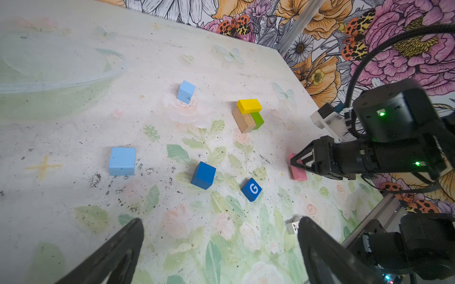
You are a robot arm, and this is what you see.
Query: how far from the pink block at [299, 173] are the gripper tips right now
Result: about 0.346 m
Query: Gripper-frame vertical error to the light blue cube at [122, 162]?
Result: down 0.041 m
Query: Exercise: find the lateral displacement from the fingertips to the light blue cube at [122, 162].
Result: left 0.135 m
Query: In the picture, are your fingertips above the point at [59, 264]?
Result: yes
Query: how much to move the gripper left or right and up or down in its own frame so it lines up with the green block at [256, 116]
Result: right 0.092 m and down 0.051 m
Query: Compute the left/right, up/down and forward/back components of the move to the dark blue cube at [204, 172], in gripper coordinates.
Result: left 0.026 m, down 0.081 m and forward 0.152 m
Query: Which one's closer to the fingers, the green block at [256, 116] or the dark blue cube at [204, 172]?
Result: the dark blue cube
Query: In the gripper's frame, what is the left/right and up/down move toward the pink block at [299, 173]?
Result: right 0.190 m and down 0.157 m
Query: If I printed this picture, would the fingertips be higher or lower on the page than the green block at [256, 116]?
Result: lower
